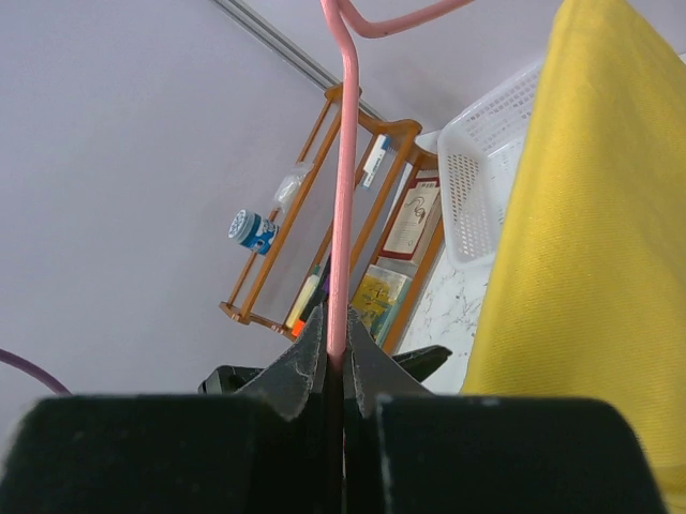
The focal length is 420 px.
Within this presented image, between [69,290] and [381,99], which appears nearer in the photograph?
[69,290]

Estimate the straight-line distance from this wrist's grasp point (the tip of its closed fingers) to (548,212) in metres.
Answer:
0.101

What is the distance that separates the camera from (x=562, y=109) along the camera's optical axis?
192mm

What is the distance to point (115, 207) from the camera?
76.5 cm

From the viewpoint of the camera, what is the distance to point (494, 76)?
0.809 meters

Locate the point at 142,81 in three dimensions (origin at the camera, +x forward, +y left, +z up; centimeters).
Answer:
(78.3, 37.5, 33.2)

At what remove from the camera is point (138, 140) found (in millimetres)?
783

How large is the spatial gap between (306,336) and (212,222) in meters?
0.797

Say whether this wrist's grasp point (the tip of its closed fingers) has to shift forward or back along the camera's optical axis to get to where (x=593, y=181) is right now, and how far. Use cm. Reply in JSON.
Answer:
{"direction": "forward", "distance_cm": 3.4}

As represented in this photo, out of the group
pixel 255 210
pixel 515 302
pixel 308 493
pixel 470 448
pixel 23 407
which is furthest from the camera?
pixel 255 210

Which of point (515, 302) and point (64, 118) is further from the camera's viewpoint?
point (64, 118)

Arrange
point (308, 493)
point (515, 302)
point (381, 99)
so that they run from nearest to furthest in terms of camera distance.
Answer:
1. point (308, 493)
2. point (515, 302)
3. point (381, 99)

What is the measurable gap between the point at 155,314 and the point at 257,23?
0.637 metres

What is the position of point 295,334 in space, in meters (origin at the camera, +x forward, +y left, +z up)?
(0.821, 0.089, -0.151)

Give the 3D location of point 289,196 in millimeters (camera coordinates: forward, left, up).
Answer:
(783, 95, 114)

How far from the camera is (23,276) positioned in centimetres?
69.3

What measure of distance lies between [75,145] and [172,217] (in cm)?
20.2

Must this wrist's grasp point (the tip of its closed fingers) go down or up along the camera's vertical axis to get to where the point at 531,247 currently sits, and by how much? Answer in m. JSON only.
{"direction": "up", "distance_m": 0.025}

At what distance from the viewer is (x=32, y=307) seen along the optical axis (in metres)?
0.701

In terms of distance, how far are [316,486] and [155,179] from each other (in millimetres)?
836

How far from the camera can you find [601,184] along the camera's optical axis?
18.4 cm

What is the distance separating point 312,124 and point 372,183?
0.780 feet

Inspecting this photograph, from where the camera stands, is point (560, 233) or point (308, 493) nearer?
point (308, 493)

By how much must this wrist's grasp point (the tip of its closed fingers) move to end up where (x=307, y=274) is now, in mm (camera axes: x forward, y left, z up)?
(824, 76, -19)

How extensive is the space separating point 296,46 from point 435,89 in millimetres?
324

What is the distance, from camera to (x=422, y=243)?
851 mm

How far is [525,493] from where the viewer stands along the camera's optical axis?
0.029 metres
